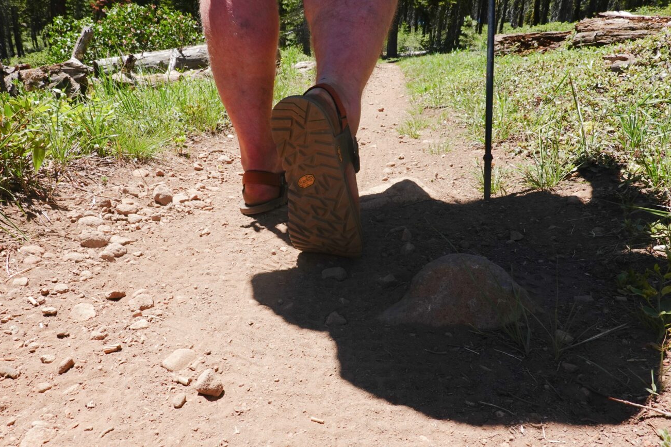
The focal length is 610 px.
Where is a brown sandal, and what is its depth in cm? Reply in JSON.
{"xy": [317, 174], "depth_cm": 89.8}
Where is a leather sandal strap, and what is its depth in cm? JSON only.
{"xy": [334, 101], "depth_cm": 90.1}
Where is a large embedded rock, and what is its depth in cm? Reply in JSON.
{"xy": [460, 296], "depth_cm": 88.5}
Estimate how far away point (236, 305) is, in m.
0.964
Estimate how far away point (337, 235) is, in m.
0.964
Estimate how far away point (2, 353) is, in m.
0.839
